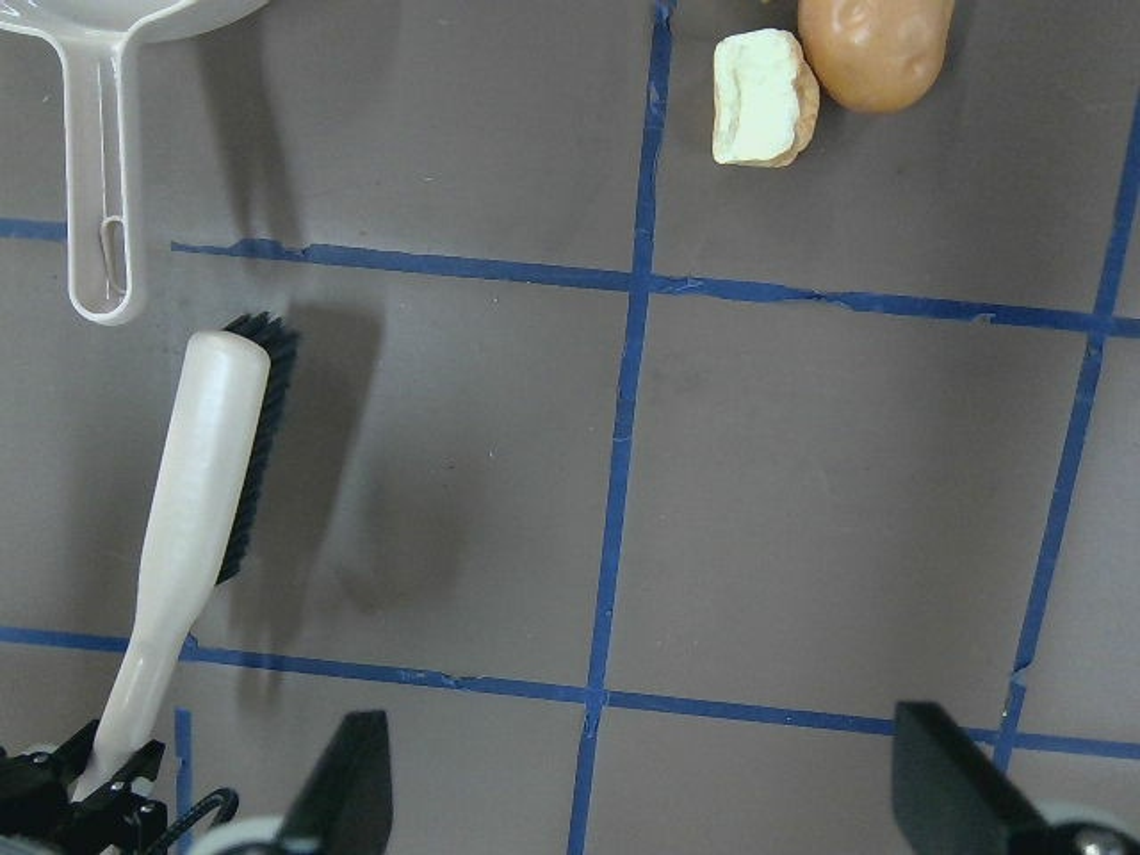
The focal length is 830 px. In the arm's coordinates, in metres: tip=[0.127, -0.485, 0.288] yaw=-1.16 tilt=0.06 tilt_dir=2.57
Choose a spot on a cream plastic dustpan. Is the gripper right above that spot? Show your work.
Cream plastic dustpan: pixel (97, 36)
Where the gripper would land: (624, 455)
Error right in the image ≈ -0.232 m
Error up in the image ≈ 0.206 m
Image right, in the arm's axes = (cos(yaw), sin(yaw)) = (cos(-1.16), sin(-1.16)) = (0.399, -0.917)
Image up, in the arm's axes = (-sin(yaw), cos(yaw)) = (0.917, 0.399)
Move = error right × image right + error up × image up = -0.232 × (0.399, -0.917) + 0.206 × (0.917, 0.399) = (0.096, 0.295) m
New position = tip + move = (0.127, -0.485) + (0.096, 0.295) = (0.223, -0.190) m
Length of the move = √(0.096² + 0.295²) = 0.310 m
Lined up (within 0.02 m)? 0.310 ≥ 0.02, so no
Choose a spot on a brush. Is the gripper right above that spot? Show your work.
Brush: pixel (236, 366)
Where the gripper would land: (624, 455)
Error right in the image ≈ -0.186 m
Error up in the image ≈ 0.056 m
Image right, in the arm's axes = (cos(yaw), sin(yaw)) = (cos(-1.16), sin(-1.16)) = (0.399, -0.917)
Image up, in the arm's axes = (-sin(yaw), cos(yaw)) = (0.917, 0.399)
Move = error right × image right + error up × image up = -0.186 × (0.399, -0.917) + 0.056 × (0.917, 0.399) = (-0.023, 0.193) m
New position = tip + move = (0.127, -0.485) + (-0.023, 0.193) = (0.104, -0.292) m
Length of the move = √((-0.023)² + 0.193²) = 0.194 m
Lined up (within 0.02 m)? 0.194 ≥ 0.02, so no
